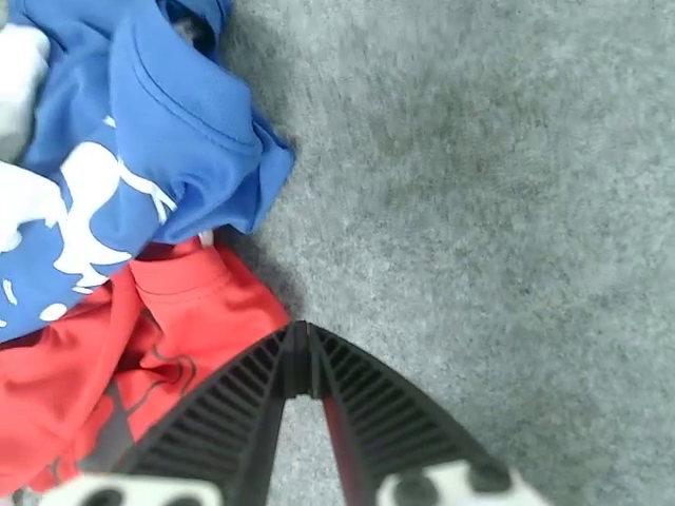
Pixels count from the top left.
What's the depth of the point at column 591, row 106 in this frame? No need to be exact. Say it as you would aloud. Two hundred twenty-four millimetres.
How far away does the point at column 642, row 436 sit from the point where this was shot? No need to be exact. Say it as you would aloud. Two hundred thirty millimetres.
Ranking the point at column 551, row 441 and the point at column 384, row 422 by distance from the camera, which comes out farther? The point at column 551, row 441.
